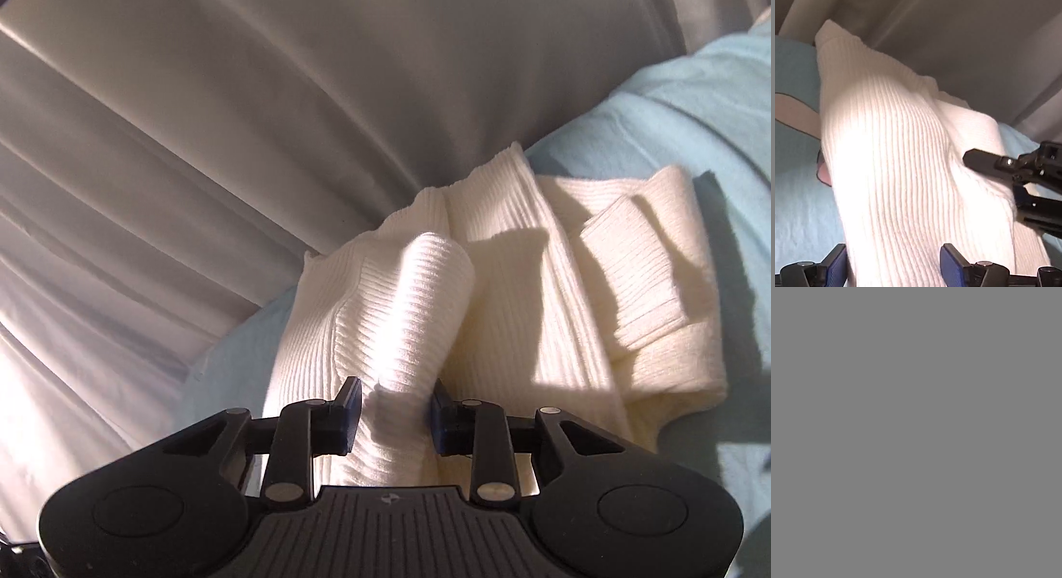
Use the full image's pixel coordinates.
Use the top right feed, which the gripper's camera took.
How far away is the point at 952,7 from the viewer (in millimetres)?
395

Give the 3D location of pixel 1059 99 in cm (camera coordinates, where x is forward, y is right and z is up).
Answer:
(55.0, 29.3, 9.7)

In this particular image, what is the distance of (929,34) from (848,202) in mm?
348

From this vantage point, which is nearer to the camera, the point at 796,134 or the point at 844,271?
the point at 844,271

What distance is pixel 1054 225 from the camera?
21.3 cm

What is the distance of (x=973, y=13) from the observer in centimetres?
40.8

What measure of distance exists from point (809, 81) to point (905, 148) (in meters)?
0.160

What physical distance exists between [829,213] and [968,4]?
1.170ft

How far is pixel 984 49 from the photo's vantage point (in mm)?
459

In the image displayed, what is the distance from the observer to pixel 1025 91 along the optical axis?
53.3cm

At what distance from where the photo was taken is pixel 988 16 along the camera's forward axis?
41.4 cm

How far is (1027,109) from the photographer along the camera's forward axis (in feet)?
1.856

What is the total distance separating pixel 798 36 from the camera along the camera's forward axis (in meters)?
0.357

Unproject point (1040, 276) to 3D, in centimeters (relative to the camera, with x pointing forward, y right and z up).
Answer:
(8.5, 4.3, -4.3)

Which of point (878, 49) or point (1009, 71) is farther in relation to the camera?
point (1009, 71)

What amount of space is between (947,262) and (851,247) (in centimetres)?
4.7

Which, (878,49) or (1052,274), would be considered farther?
(878,49)
